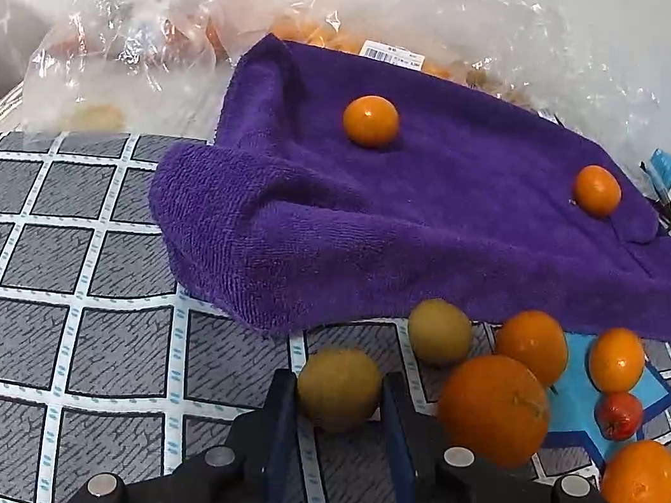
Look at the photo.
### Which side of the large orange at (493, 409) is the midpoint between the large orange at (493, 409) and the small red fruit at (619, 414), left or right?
right

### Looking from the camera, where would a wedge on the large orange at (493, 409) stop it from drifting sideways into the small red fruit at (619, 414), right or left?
right

